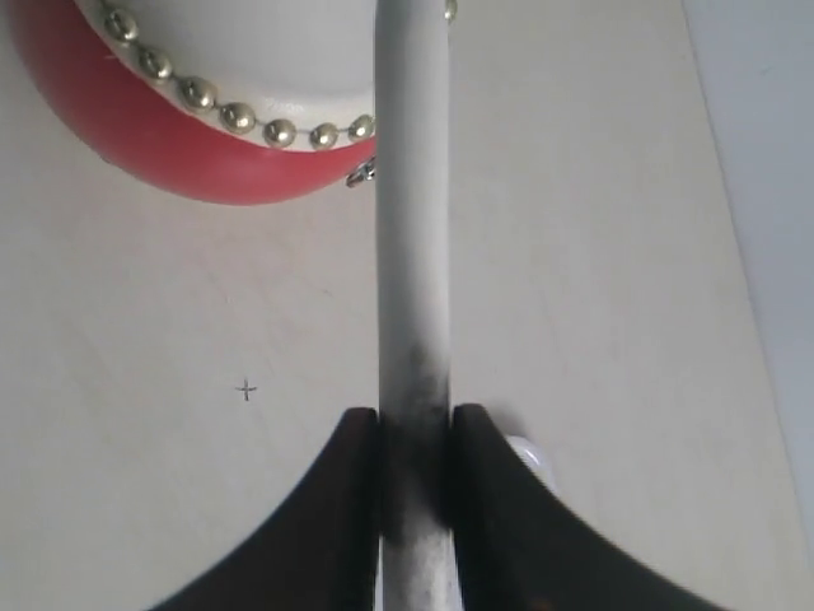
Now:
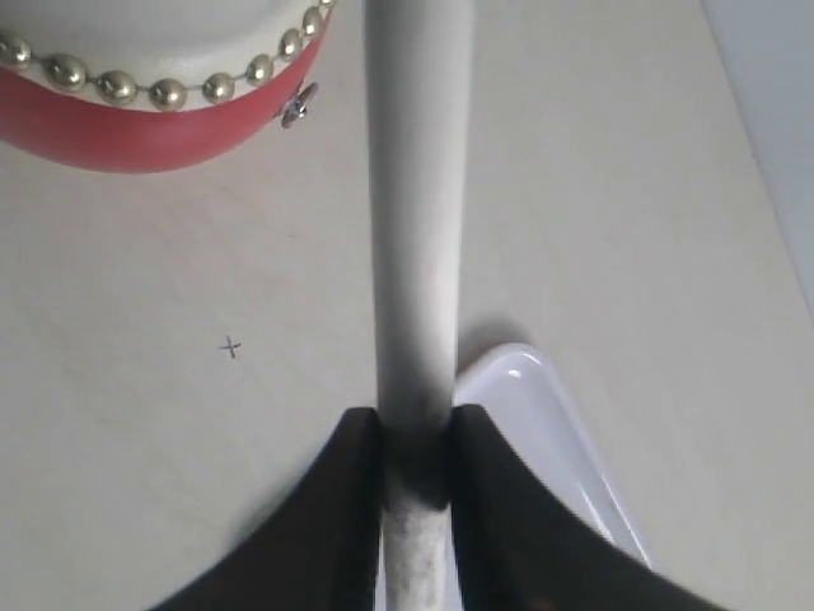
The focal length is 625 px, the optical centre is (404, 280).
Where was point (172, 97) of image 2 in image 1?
[282, 136]
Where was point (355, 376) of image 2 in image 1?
hidden
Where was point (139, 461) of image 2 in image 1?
[134, 493]
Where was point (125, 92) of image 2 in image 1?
[244, 123]
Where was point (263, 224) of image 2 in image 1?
[300, 276]
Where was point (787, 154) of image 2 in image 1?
[780, 300]
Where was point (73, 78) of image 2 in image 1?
[203, 102]
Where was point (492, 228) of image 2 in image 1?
[507, 319]
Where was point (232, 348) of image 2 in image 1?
[247, 390]
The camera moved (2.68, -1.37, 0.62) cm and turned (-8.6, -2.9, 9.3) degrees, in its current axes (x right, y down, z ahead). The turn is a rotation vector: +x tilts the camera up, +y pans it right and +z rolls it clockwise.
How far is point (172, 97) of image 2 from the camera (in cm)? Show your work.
Match in image 1: (282, 136)
Lens distortion: small
Without the rotation = (282, 136) rotated by (8.6, 2.9, -9.3) degrees = (280, 56)
Shift in x = 280 - 172 = 108 px
Pixels from centre = 280 - 404 = -124 px
Depth = (focal length * move right - pixels from centre * move ahead) / shift = (625 * 2.68 - (-124) * 0.62) / 108 = (1675 - (-76.88)) / 108 = 1751.88 / 108 = 16.2 cm
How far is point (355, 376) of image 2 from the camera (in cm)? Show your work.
Match in image 1: hidden, so can't triangulate
Depth by eye: about 30.7 cm
